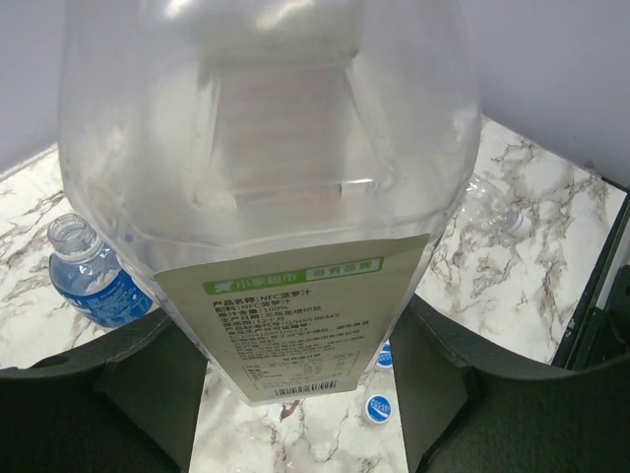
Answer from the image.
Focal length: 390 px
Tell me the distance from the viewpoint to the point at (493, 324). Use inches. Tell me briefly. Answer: Roughly 18.8 in from the viewpoint.
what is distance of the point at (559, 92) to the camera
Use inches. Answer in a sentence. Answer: I'd say 24.6 in.
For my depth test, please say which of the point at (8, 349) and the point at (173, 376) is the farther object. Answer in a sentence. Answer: The point at (8, 349) is farther.
